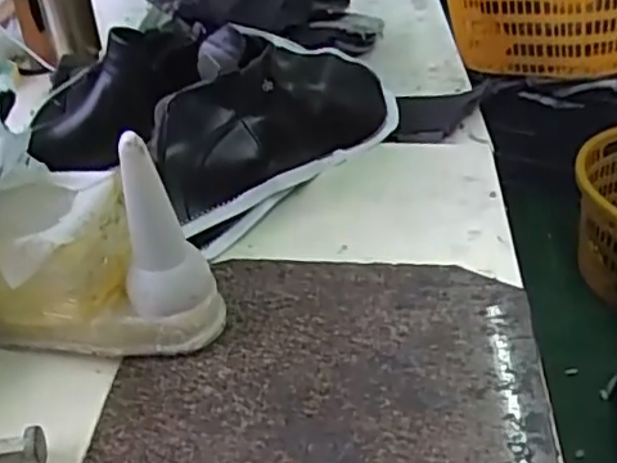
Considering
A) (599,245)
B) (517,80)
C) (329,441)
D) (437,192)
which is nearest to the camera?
(329,441)

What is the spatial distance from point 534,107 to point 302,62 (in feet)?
3.768

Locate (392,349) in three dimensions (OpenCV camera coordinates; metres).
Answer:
(0.071, 0.099, 0.614)

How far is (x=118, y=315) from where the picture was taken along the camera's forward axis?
0.596m

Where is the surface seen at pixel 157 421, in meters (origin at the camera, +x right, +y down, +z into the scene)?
(-0.117, 0.146, 0.560)

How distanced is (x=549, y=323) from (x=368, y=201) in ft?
3.294

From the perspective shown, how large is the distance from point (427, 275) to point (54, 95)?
600 millimetres

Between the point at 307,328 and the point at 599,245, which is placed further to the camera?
the point at 599,245

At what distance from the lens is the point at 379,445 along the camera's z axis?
53.7 centimetres

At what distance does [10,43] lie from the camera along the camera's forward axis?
3.620 ft

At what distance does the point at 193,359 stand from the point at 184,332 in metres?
0.025

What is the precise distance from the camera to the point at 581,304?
1714mm

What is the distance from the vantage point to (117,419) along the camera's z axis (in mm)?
562

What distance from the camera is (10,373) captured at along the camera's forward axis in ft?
2.122

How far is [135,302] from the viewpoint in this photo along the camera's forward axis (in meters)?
0.592

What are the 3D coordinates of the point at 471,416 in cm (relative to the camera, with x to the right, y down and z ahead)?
(12.3, 14.0, 55.7)

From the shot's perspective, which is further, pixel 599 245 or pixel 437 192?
pixel 599 245

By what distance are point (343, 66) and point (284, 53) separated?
87mm

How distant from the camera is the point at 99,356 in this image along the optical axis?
61.9cm

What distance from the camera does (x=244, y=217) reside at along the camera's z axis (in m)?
0.756

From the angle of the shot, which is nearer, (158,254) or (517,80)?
(158,254)

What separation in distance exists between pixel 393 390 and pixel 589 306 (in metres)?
1.278

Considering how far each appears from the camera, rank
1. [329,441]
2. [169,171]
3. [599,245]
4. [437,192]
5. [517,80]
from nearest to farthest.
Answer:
[329,441], [169,171], [437,192], [599,245], [517,80]
